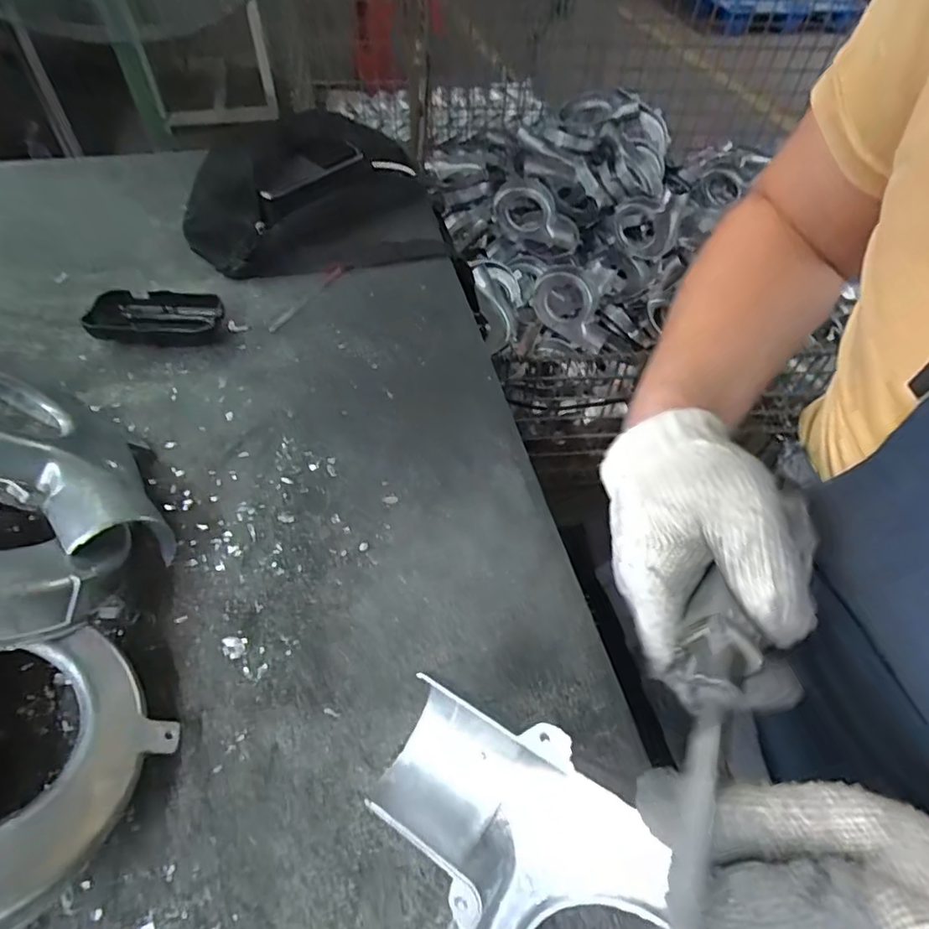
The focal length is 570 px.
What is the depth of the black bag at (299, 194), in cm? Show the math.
Edges: (182, 219), (427, 194)
Physical size ~ 26.6 cm
Size in pixels = sqrt((427 - 182)**2 + (219 - 194)**2) = 246 px
Distance = focal length * physical size / size in pixels = 570 * 26.6 / 246 = 61.6 cm
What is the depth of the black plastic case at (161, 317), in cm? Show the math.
Edges: (81, 317), (225, 320)
Physical size ~ 12.5 cm
Size in pixels = sqrt((225 - 81)**2 + (320 - 317)**2) = 144 px
Distance = focal length * physical size / size in pixels = 570 * 12.5 / 144 = 49.5 cm
